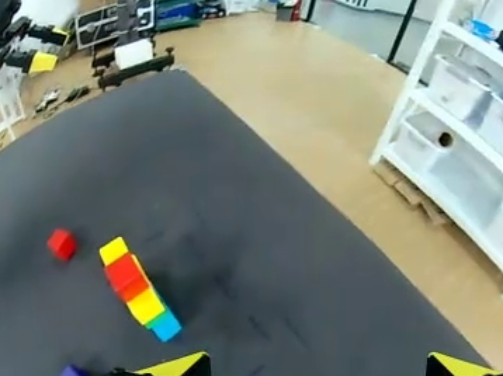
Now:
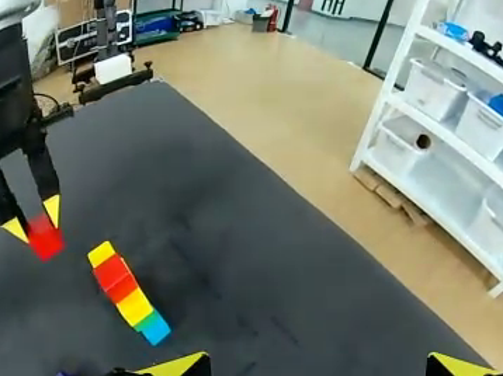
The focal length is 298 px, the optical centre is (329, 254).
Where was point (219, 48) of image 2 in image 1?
[242, 36]
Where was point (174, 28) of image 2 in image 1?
[197, 15]
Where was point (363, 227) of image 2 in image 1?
[380, 223]
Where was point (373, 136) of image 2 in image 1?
[394, 131]
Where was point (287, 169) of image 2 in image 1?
[306, 160]
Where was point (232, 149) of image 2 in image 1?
[251, 142]
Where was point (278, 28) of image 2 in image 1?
[302, 18]
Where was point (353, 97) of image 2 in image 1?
[376, 90]
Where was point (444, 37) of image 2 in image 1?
[470, 35]
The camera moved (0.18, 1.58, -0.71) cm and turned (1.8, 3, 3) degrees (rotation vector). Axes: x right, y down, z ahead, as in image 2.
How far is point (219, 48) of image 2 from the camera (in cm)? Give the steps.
In image 1: (242, 36)
Lens distortion: too large to triangulate
Depth by eye ~ 241.8 cm
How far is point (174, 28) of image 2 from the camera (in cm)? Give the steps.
In image 1: (197, 15)
Lens distortion: too large to triangulate
Depth by eye ~ 228.7 cm
